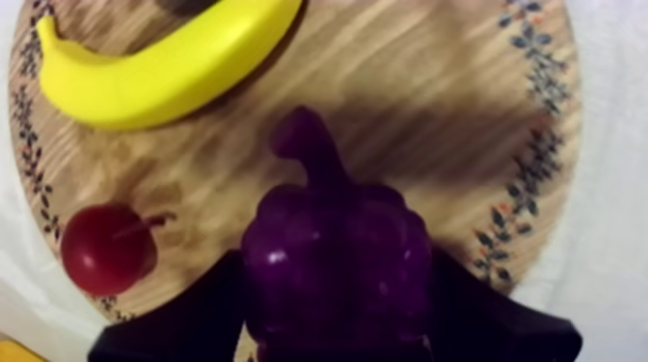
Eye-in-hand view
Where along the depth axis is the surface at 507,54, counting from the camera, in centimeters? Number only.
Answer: 13.7
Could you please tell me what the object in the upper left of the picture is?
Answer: A yellow banana
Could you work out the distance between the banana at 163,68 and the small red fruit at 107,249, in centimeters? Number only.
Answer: 9.5
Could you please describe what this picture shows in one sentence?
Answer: A dark gripper holds a purple, pepper-shaped object over a round, wood-patterned surface with a leafy border, where a yellow banana and a small round red fruit with a stem are also lying.
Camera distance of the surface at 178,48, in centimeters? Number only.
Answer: 12.8
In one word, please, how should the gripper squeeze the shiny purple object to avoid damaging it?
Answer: Gently
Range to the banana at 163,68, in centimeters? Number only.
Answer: 13.1
